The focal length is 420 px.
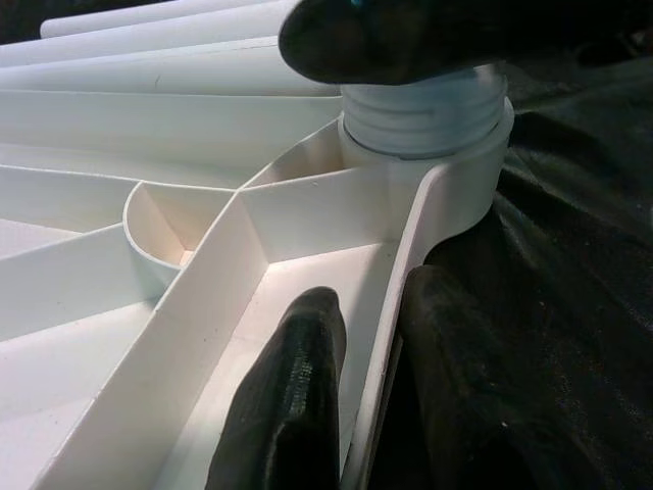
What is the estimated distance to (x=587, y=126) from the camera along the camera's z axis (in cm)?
16.5

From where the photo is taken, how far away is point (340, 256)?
150 millimetres

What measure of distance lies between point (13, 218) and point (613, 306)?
9.61 inches

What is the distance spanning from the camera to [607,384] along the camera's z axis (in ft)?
0.330

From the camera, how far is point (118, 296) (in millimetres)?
159

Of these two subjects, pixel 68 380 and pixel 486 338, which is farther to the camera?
pixel 68 380

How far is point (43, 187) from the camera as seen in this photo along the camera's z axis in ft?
0.588

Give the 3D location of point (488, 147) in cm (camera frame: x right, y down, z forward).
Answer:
(4.9, -3.0, 12.9)

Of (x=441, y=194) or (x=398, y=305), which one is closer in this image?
(x=398, y=305)

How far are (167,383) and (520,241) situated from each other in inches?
4.48

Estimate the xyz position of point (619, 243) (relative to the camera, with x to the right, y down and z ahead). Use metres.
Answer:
(0.090, 0.000, 0.128)

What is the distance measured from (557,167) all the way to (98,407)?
16.2 centimetres

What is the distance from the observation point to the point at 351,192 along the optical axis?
0.137 metres

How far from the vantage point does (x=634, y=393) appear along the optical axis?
0.322 feet

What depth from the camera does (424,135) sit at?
0.113m

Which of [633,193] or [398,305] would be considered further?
[633,193]

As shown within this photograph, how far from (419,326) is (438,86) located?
0.062 meters
